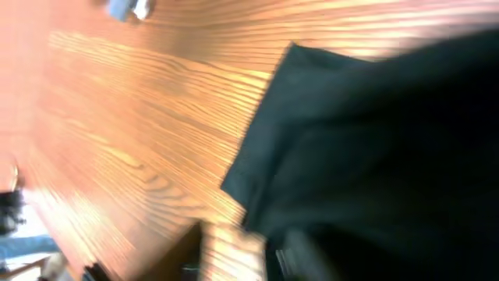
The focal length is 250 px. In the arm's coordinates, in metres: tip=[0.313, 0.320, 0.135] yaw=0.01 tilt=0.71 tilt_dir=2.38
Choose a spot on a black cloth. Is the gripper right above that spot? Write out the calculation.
Black cloth: pixel (364, 168)
Where the gripper would land: (335, 187)
Error right in the image ≈ 0.023 m
Error up in the image ≈ 0.017 m
Image right, in the arm's axes = (cos(yaw), sin(yaw)) = (cos(0.01), sin(0.01)) = (1.000, 0.010)
Image up, in the arm's axes = (-sin(yaw), cos(yaw)) = (-0.010, 1.000)
Move = error right × image right + error up × image up = 0.023 × (1.000, 0.010) + 0.017 × (-0.010, 1.000) = (0.023, 0.017) m
New position = tip + move = (0.313, 0.320) + (0.023, 0.017) = (0.336, 0.337) m
Distance to move = √(0.023² + 0.017²) = 0.029 m
Lined up (within 0.02 m)? 0.029 ≥ 0.02, so no
